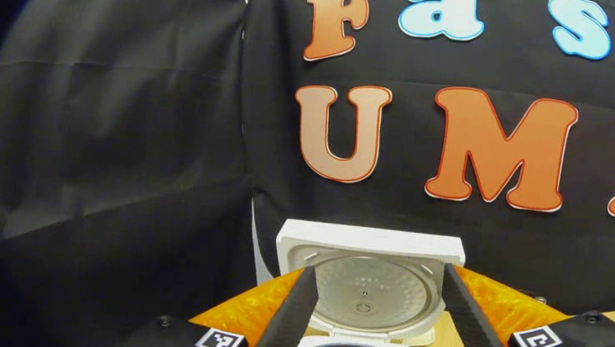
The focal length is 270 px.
- Need depth of the spot at (x=492, y=180) from the camera.
- 52.9 centimeters
- Give me the depth of the spot at (x=431, y=251).
- 26.5 centimeters
- In this picture, how far from the camera is the spot at (x=339, y=273)?
- 33.8 centimeters
- Give me the depth of the spot at (x=189, y=119).
- 80.8 centimeters
- Camera-to-spot at (x=338, y=74) range?
- 78.8 centimeters
